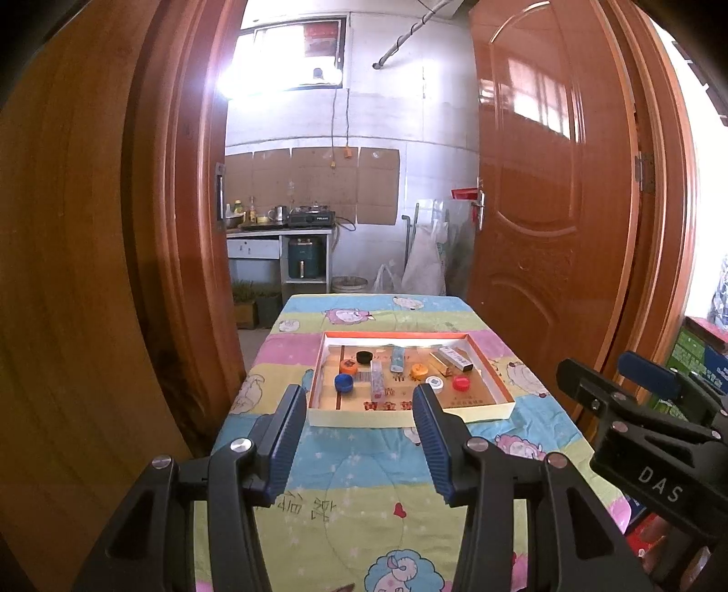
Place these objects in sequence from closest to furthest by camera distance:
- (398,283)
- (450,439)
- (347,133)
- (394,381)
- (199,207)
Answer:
(450,439) < (199,207) < (394,381) < (398,283) < (347,133)

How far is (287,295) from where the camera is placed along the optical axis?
1.983 m

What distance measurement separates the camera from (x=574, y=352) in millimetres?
604

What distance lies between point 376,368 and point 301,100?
240.1 centimetres

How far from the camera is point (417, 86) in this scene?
1763 mm

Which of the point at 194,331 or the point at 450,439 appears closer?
the point at 450,439

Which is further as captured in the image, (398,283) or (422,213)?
(422,213)

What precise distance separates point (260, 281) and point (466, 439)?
2.242 meters

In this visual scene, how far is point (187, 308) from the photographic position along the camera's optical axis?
290 millimetres

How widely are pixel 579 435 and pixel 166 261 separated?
615 mm

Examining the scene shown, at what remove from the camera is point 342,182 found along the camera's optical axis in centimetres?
209.3

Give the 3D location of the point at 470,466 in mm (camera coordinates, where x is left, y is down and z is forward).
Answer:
(-32, 44, 71)

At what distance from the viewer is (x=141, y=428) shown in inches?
7.55

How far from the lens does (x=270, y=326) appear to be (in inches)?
82.19

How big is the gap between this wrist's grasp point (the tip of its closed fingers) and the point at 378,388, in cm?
28.5

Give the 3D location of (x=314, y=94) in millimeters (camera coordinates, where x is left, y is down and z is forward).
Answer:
(397, -1895, 1778)

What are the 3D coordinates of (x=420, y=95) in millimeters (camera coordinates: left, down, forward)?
(-507, -1908, 1799)

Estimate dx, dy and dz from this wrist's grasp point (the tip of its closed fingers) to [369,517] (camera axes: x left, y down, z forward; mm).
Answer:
(-8, 170, 105)

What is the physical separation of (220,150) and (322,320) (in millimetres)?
458

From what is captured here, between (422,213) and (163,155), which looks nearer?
(163,155)

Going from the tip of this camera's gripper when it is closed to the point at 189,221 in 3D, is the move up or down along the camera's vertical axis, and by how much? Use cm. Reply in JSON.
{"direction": "up", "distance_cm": 15.0}

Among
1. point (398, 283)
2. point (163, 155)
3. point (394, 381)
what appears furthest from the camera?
point (398, 283)

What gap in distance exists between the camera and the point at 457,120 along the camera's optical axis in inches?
74.24

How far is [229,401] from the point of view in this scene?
0.389 meters

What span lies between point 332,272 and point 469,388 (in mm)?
1971

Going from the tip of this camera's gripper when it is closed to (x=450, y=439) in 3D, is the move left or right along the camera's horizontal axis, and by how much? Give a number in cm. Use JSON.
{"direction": "right", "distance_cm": 2.9}

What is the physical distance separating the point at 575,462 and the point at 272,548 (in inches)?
15.36
